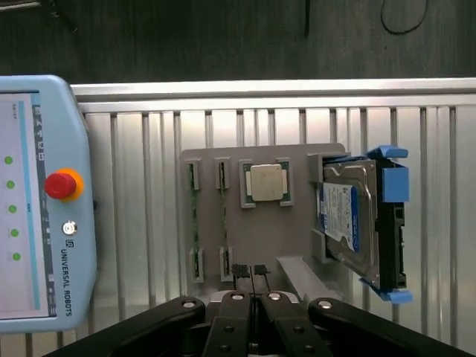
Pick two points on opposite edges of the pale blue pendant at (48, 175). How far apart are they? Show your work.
Physical size: about 29.4 cm
Edge pixels: (48, 75), (48, 331)
Size in the image = 331 - 75 = 256 px
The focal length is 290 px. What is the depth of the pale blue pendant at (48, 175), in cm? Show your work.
Distance from the camera = focal length * physical size / size in the image = 290 * 29.4 / 256 = 33.3 cm
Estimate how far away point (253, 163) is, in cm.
35.7
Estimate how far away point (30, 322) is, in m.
0.338
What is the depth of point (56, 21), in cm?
118.7
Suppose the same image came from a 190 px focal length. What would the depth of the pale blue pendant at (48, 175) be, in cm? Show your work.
Distance from the camera = focal length * physical size / size in the image = 190 * 29.4 / 256 = 21.8 cm
